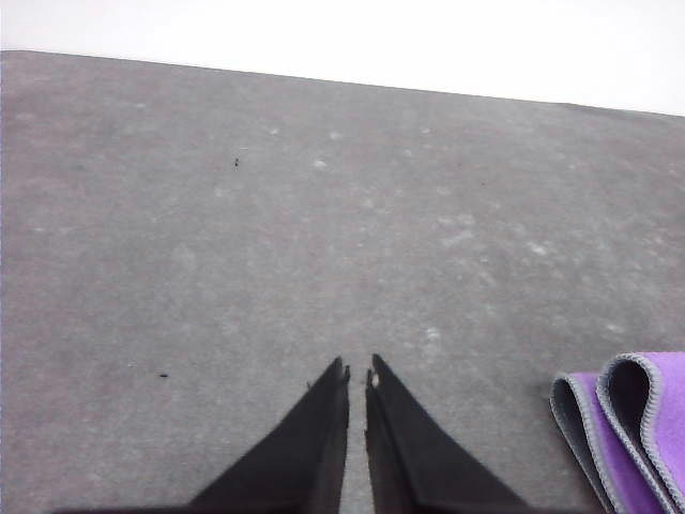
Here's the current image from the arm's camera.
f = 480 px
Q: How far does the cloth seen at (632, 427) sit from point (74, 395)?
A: 26.4 cm
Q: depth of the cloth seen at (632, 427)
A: 22.7 cm
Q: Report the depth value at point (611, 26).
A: 68.4 cm
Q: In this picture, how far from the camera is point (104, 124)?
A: 48.1 cm
